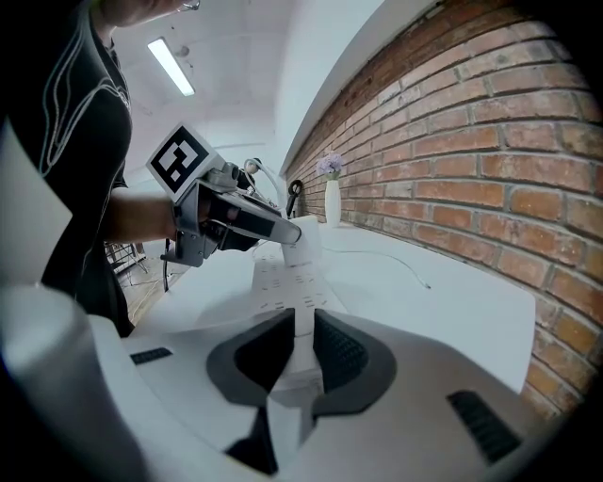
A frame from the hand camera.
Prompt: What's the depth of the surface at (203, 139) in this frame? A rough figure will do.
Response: Roughly 10 cm

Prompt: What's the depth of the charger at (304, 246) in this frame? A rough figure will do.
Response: Roughly 19 cm

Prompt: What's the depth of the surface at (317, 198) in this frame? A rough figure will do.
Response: Roughly 114 cm

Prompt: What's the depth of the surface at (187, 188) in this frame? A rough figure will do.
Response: Roughly 11 cm

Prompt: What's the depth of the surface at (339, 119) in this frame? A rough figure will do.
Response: Roughly 63 cm

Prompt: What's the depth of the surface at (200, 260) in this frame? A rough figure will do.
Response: Roughly 16 cm

